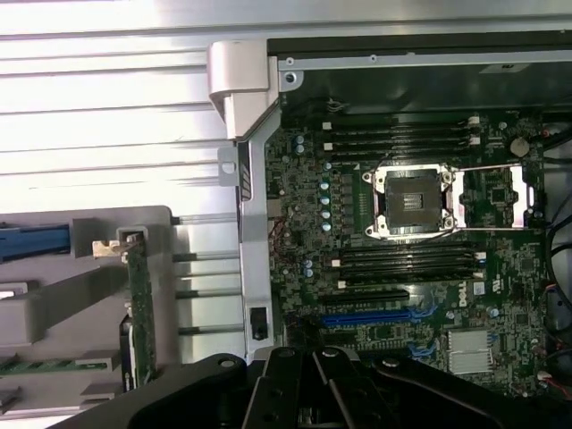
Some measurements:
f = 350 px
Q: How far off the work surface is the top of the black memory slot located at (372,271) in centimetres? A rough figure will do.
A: It reaches 2cm.
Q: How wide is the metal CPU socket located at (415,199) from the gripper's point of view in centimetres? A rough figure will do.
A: About 6cm across.
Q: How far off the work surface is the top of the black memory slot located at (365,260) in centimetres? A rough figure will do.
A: Its top is 2cm up.
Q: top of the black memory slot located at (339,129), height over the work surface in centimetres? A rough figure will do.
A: It reaches 2cm.
